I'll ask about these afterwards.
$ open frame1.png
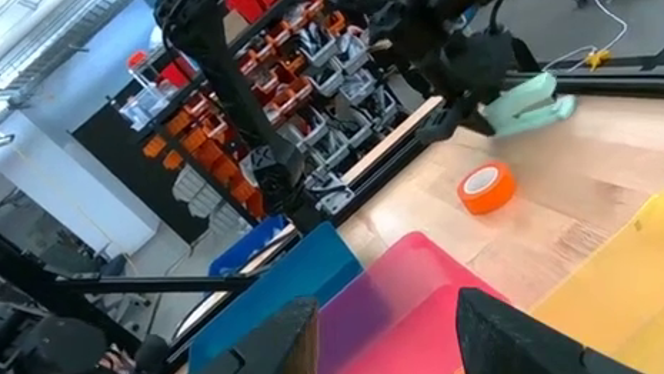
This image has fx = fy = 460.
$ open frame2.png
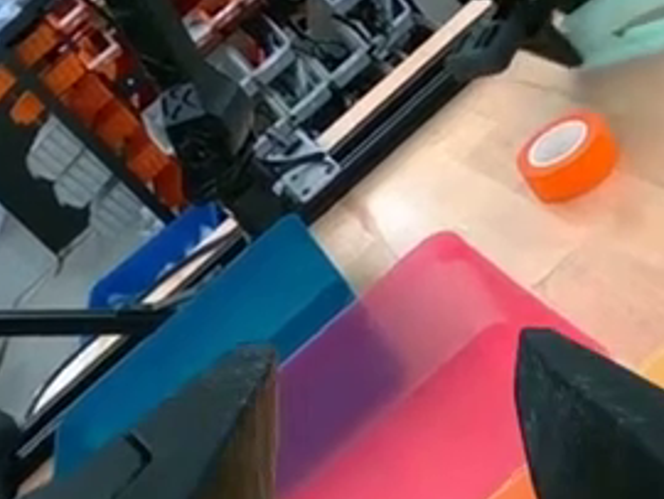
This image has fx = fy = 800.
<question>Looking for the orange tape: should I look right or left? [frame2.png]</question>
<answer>right</answer>
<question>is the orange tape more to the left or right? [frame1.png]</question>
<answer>right</answer>
